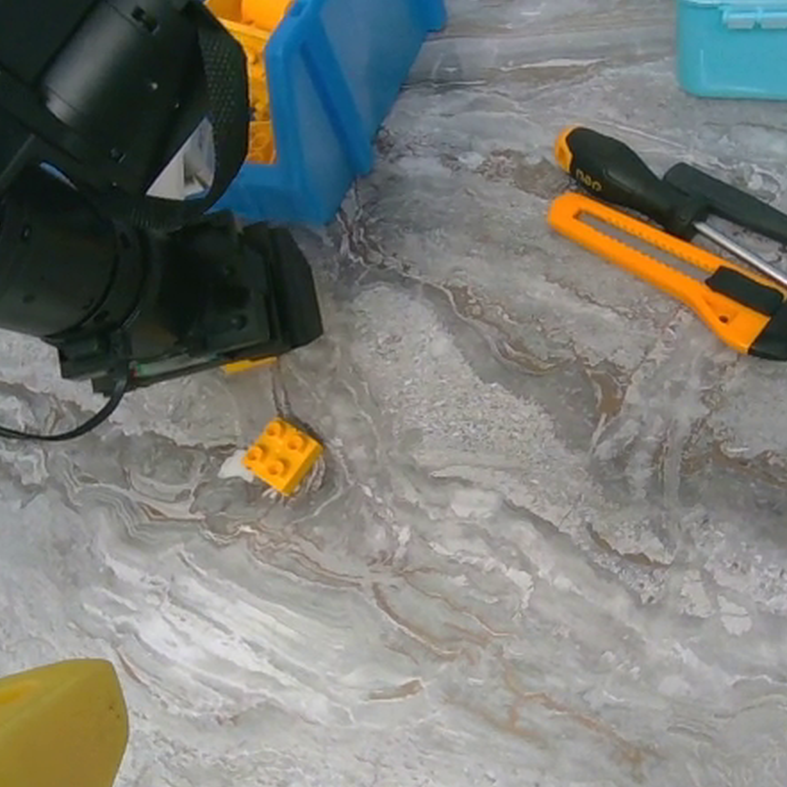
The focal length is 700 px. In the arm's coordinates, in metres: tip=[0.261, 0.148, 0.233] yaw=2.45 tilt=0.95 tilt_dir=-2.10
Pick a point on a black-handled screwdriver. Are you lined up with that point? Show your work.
Black-handled screwdriver: at (604, 163)
Going straight down, the gripper lands at: (590, 756)
Gap right in the image ≈ 0.041 m
Gap up in the image ≈ 0.288 m
Image right, in the arm's axes = (cos(yaw), sin(yaw)) = (cos(2.45), sin(2.45)) = (-0.770, 0.638)
Image up, in the arm's axes = (-sin(yaw), cos(yaw)) = (-0.638, -0.770)
Move = gap right * image right + gap up * image up = 0.041 * (-0.770, 0.638) + 0.288 * (-0.638, -0.770) = (-0.215, -0.196) m
New position = tip + move = (0.261, 0.148) + (-0.215, -0.196) = (0.046, -0.048) m
Distance to move = sqrt((-0.215)^2 + (-0.196)^2) = 0.291 m
Lined up (within 0.02 m)? 0.291 >= 0.02, so no
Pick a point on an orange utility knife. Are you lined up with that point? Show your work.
Orange utility knife: at (759, 318)
Going straight down, the gripper lands at: (590, 756)
Gap right in the image ≈ 0.101 m
Gap up in the image ≈ 0.186 m
Image right, in the arm's axes = (cos(yaw), sin(yaw)) = (cos(2.45), sin(2.45)) = (-0.770, 0.638)
Image up, in the arm's axes = (-sin(yaw), cos(yaw)) = (-0.638, -0.770)
Move = gap right * image right + gap up * image up = 0.101 * (-0.770, 0.638) + 0.186 * (-0.638, -0.770) = (-0.196, -0.079) m
New position = tip + move = (0.261, 0.148) + (-0.196, -0.079) = (0.065, 0.069) m
Distance to move = sqrt((-0.196)^2 + (-0.079)^2) = 0.211 m
Lined up (within 0.02 m)? 0.211 >= 0.02, so no
